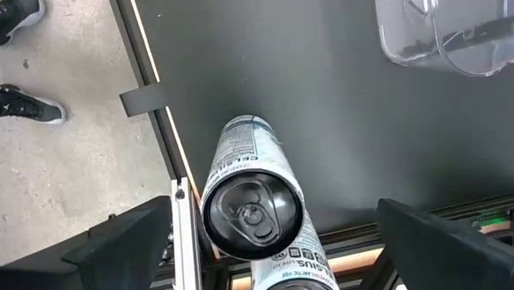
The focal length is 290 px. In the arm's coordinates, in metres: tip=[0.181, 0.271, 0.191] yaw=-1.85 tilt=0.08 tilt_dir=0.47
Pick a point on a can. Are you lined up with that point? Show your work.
Can: at (252, 203)
Spot straight below the gripper: (272, 161)
Gap right in the picture ≈ -0.011 m
Gap up in the picture ≈ -0.023 m
Picture right, in the arm's axes = (cos(yaw), sin(yaw)) = (cos(-1.85), sin(-1.85)) = (-0.276, -0.961)
Picture up, in the arm's axes = (-sin(yaw), cos(yaw)) = (0.961, -0.276)
Move = gap right × picture right + gap up × picture up = -0.011 × (-0.276, -0.961) + (-0.023) × (0.961, -0.276) = (-0.019, 0.017) m
Target = tip + move = (0.181, 0.271) + (-0.019, 0.017) = (0.162, 0.288) m
Distance to move = √((-0.019)² + 0.017²) = 0.025 m
Lined up (within 0.02 m)? 0.025 ≥ 0.02, so no
